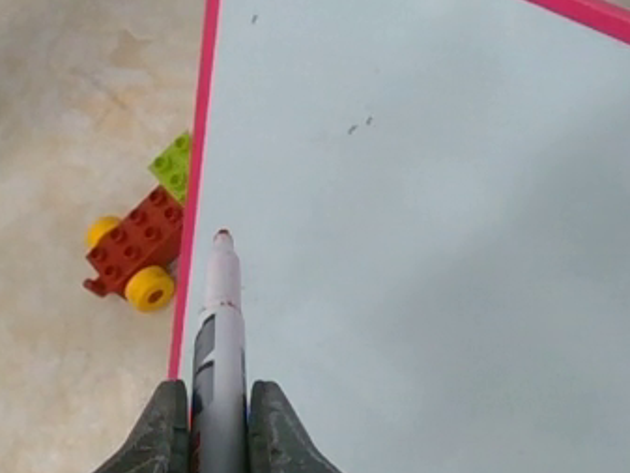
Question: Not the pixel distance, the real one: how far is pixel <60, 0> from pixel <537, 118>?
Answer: Approx. 18.6 inches.

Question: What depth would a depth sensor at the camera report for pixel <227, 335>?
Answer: Approx. 5.9 inches.

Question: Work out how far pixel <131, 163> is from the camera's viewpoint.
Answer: Approx. 20.7 inches.

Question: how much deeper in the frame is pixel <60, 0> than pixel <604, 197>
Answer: Approx. 14.9 inches.

